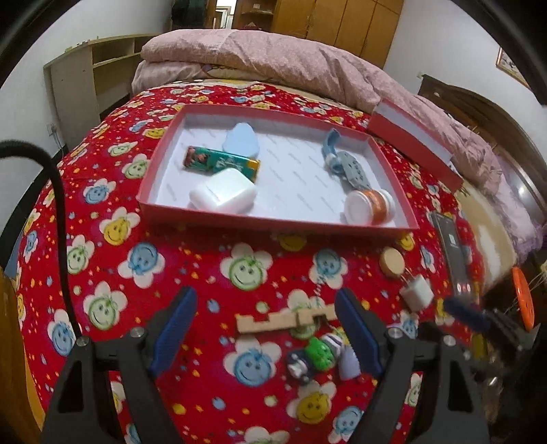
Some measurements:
The real-world distance between pixel column 175, row 71 and pixel column 226, row 66 is approximately 17.7 centimeters.
The real-world distance between pixel column 297, row 198 and pixel column 319, row 108 is approximately 36.5 centimeters.
The real-world distance between pixel column 172, row 353 and pixel column 205, row 135 is approximately 24.6 centimeters.
For pixel column 175, row 71 versus pixel column 319, row 108, the deeper object is pixel column 175, row 71.
The depth of pixel column 205, row 135 is 24.1 centimeters.
Given pixel column 297, row 198 and pixel column 226, row 66, the farther one from the lens is pixel column 226, row 66.
